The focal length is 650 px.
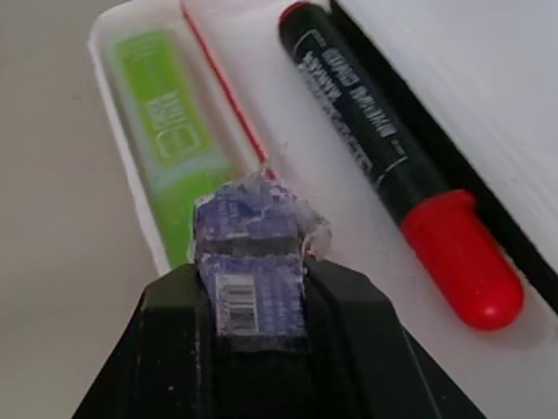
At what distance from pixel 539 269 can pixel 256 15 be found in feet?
0.469

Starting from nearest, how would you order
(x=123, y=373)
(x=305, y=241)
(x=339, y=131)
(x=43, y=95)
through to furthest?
(x=123, y=373)
(x=305, y=241)
(x=339, y=131)
(x=43, y=95)

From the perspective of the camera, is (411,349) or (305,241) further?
(305,241)

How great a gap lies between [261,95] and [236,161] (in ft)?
0.096

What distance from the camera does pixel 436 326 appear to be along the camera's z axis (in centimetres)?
17.0

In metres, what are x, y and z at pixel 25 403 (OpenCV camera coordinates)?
(-0.069, 0.053, 0.169)

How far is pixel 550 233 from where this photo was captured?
17.5 centimetres

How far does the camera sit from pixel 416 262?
18.0 centimetres

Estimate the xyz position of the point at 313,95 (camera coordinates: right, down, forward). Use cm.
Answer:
(1.1, -3.8, 22.2)

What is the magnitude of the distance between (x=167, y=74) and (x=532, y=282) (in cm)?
12.8

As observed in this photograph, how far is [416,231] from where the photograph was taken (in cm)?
17.1

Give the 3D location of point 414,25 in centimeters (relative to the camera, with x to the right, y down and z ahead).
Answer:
(4.1, -5.7, 20.7)

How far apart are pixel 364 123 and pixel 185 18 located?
92mm

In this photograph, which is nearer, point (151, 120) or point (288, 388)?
point (288, 388)

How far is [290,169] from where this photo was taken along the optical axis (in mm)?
205

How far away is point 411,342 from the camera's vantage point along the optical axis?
7.4 centimetres

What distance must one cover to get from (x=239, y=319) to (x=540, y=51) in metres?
0.125

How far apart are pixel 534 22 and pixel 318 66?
0.207 ft

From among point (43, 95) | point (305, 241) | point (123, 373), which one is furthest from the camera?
point (43, 95)

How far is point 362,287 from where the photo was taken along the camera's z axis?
0.082 meters

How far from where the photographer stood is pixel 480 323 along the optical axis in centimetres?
16.0

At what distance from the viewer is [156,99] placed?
0.210m

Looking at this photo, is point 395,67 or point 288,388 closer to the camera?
point 288,388
